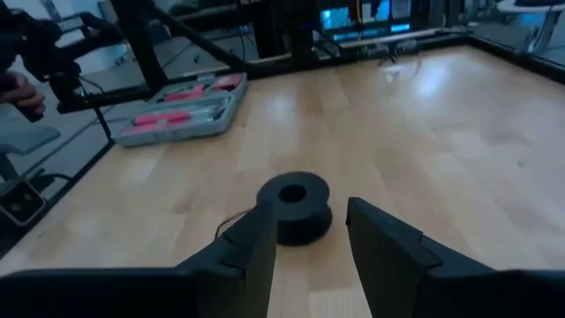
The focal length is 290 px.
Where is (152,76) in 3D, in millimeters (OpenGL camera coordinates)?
(-315, 198, -677)

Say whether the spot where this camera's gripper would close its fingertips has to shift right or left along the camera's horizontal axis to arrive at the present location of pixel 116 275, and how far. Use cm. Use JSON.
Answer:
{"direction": "left", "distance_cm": 3.1}

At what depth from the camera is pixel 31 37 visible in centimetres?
62.3

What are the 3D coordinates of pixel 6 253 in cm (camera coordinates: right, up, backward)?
(-30.7, -10.2, -31.4)

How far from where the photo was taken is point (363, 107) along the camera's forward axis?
461 mm

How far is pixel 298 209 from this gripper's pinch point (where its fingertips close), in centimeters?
13.8

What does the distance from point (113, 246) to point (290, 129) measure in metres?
0.272

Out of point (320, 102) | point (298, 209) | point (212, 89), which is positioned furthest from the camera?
point (212, 89)

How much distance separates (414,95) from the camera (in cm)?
46.5

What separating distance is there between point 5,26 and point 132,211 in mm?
554

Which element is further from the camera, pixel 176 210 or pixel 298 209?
pixel 176 210

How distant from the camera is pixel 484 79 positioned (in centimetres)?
47.0

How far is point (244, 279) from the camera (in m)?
0.057

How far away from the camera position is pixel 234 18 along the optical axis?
3.008 feet

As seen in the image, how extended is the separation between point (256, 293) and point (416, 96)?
0.468 metres

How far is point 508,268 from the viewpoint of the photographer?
20.7cm

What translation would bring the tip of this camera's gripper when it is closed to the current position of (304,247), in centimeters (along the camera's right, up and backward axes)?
(0.7, -5.9, -14.5)

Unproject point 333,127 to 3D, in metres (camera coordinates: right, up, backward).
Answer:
(0.071, 0.048, -0.422)

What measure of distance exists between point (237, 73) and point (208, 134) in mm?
244

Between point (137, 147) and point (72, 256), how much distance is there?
22.0cm

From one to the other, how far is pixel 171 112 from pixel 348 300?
45.6cm

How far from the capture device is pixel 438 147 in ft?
1.110

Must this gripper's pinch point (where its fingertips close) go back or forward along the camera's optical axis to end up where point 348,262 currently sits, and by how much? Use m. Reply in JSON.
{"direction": "forward", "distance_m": 0.125}

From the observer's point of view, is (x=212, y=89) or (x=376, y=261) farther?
(x=212, y=89)

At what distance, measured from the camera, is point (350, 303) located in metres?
0.206

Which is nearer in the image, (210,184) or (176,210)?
(176,210)

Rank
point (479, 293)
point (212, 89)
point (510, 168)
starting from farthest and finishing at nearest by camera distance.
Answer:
1. point (212, 89)
2. point (510, 168)
3. point (479, 293)
